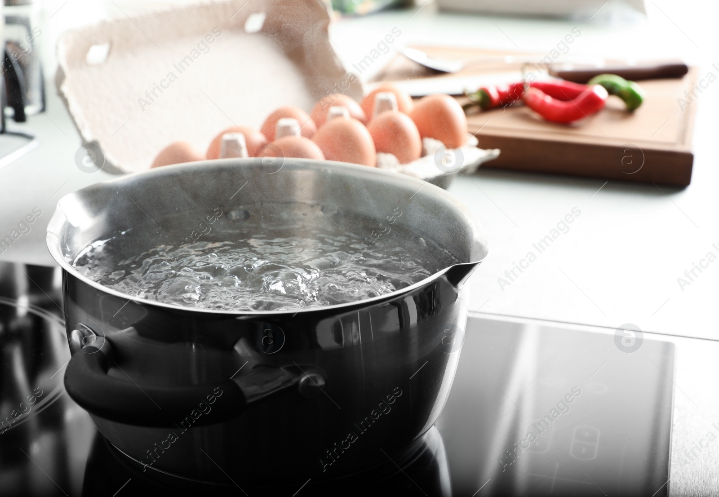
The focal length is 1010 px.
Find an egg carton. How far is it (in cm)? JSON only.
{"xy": [440, 161], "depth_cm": 72.3}
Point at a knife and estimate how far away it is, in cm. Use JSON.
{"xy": [618, 70], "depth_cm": 96.5}
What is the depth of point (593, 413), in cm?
55.4
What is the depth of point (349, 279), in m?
0.525
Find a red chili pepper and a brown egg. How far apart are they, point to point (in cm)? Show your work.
Red chili pepper: pixel (566, 106), depth ≈ 86.6 cm
Brown egg: pixel (346, 142), depth ≈ 64.2 cm
Offset in the image plane ≈ 19.3 cm
Depth offset = 86.6 - 64.2 = 22.4 cm
Distance = √(offset in the image plane² + depth offset²) = √(19.3² + 22.4²) = 29.6 cm
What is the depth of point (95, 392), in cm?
45.1
